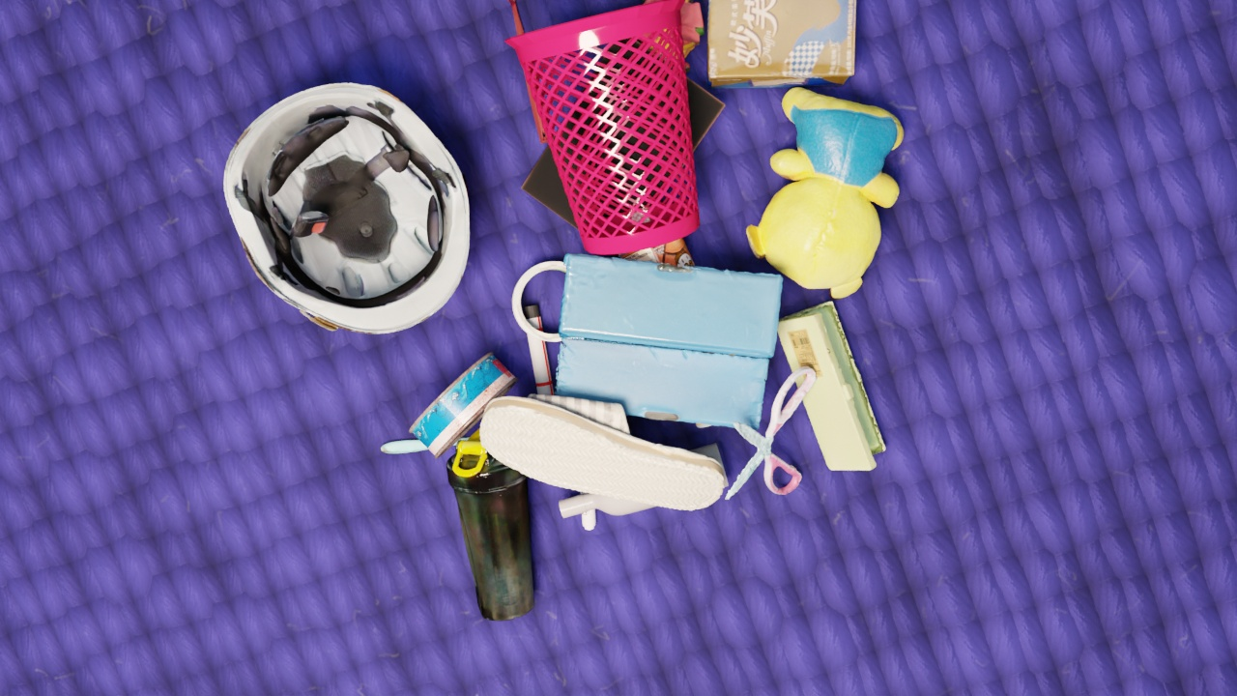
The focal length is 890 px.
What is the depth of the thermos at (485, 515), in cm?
103.3
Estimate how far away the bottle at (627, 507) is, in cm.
103.3
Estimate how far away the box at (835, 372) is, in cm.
100.7
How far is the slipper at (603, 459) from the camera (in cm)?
96.4
